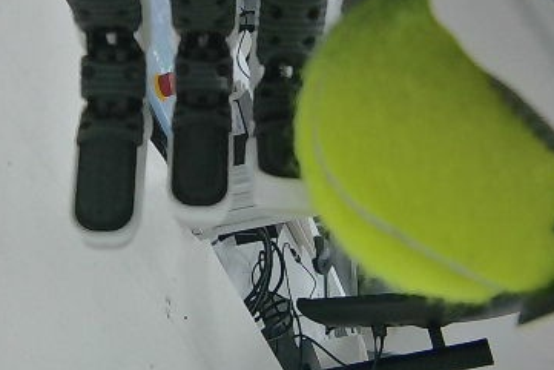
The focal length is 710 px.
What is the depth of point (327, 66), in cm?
11.3
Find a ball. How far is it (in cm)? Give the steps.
Position in the image: (438, 186)
Endpoints: (330, 33), (531, 290)
Size in the image = √((531 − 330)² + (290 − 33)²) = 326 px
Actual size ≈ 5.0 cm
Depth = focal length × actual size ÷ size in the image = 710 × 5.0 ÷ 326 = 10.9 cm
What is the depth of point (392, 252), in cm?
12.2
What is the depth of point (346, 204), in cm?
12.1
